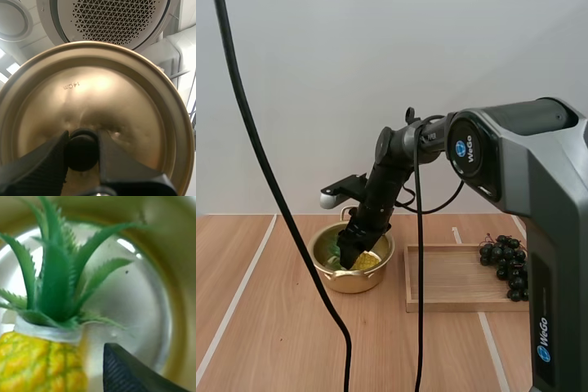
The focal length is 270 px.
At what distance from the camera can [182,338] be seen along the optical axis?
6.06 inches

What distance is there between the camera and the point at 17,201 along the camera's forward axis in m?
0.133

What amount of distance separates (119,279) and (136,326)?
29mm

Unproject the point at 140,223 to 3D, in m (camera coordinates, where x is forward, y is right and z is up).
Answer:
(0.137, 0.021, 0.035)

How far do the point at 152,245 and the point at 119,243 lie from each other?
0.067ft

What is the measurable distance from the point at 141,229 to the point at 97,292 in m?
0.045

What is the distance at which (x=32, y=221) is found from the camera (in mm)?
156

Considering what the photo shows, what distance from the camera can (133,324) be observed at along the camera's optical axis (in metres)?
0.163

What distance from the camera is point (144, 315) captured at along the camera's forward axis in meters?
0.162

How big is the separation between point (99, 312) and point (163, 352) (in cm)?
4.2

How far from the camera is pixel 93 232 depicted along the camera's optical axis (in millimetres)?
157

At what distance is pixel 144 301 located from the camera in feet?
0.532

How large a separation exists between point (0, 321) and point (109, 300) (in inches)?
2.69

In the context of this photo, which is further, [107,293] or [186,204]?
[107,293]

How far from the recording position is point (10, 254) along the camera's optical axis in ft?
0.529

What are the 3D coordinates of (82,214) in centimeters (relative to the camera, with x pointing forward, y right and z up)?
(15.2, -0.9, 4.5)

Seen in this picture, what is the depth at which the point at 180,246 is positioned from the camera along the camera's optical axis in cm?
12.2

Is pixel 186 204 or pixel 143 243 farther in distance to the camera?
pixel 143 243

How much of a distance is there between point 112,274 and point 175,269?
36mm

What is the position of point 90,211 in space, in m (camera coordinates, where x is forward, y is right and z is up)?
(0.148, -0.004, 0.045)
